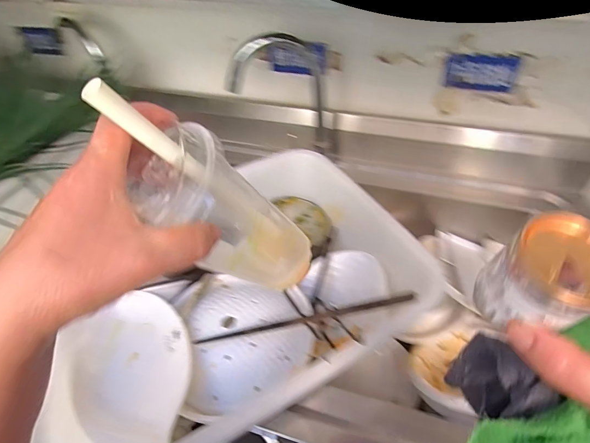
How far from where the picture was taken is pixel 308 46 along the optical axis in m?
0.721

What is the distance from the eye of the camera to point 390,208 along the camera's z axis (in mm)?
1046

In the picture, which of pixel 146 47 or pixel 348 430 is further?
pixel 146 47

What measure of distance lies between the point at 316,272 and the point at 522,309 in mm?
476

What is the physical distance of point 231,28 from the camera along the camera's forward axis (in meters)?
0.928

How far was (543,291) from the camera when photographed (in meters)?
0.167

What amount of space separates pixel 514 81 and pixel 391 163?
1.182 feet

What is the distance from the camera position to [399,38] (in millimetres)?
745

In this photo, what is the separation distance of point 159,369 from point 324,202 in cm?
39.6

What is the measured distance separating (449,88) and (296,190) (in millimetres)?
419

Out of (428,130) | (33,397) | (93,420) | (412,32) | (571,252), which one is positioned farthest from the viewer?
(428,130)

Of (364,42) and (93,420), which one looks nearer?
(93,420)

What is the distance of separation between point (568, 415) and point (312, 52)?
71.1cm

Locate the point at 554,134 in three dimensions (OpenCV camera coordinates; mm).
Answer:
(598, -201, 801)

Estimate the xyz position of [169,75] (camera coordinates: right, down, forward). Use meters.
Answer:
(-0.333, -0.391, 0.967)

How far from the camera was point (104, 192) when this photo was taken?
19.6cm

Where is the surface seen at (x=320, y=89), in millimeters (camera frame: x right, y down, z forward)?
(57, -283, 766)

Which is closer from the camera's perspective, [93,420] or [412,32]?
[93,420]

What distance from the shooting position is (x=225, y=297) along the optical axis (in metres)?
0.566

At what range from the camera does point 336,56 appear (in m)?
0.826

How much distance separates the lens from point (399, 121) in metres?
0.876

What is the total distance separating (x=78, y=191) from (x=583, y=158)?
3.186 feet

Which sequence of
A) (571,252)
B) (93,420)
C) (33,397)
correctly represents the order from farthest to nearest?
(93,420), (33,397), (571,252)
